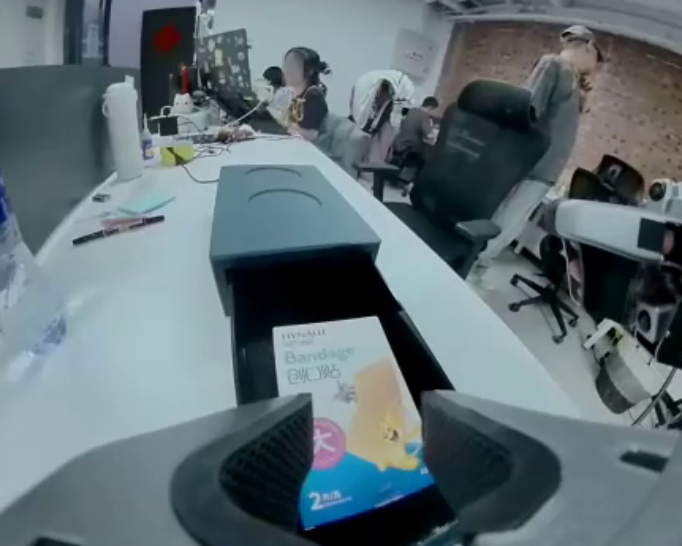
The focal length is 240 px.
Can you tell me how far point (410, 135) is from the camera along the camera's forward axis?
2.557 meters

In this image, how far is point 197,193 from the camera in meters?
0.404

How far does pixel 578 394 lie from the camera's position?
919 mm

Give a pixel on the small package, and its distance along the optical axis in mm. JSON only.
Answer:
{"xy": [342, 410], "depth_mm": 137}

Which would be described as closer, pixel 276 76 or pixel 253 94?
pixel 253 94

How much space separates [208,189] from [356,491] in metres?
0.502

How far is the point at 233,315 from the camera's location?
154 mm

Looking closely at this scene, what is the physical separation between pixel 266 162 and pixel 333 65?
308.4cm

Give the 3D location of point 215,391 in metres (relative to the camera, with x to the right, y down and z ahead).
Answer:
(-0.096, 0.088, 0.161)

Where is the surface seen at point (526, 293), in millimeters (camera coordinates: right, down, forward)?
(1513, 163, 1616)

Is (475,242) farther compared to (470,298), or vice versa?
(475,242)

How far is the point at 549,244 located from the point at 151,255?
6.192ft

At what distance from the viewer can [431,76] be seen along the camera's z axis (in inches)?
114.74

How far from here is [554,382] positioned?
18.9cm

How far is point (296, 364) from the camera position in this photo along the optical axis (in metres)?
0.157

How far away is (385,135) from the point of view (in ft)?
4.842

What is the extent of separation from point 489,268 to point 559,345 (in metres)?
0.850
